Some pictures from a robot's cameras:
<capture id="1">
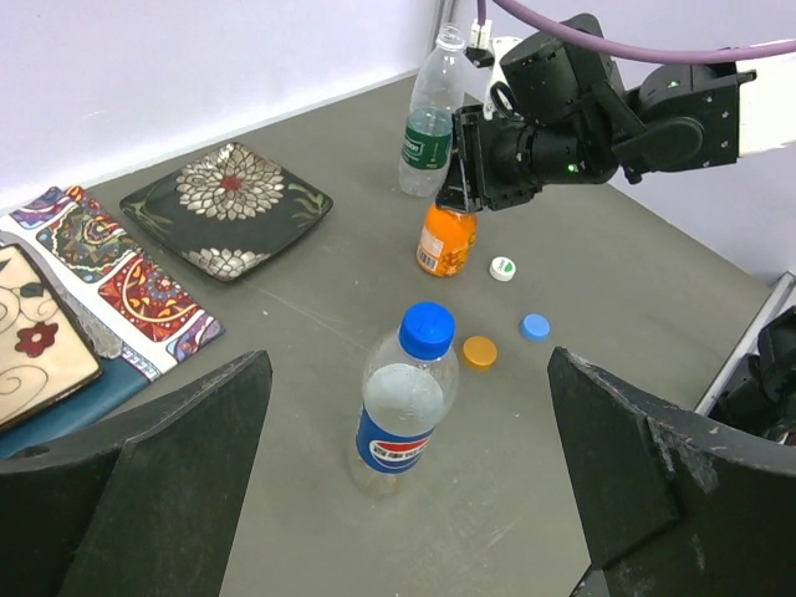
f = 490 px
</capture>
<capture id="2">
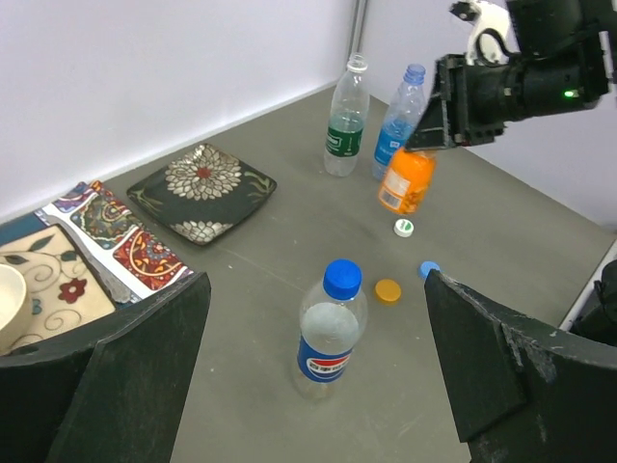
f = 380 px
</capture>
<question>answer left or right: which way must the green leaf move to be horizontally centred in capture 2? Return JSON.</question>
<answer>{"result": "right"}</answer>
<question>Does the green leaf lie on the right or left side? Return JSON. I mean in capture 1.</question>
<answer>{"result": "left"}</answer>
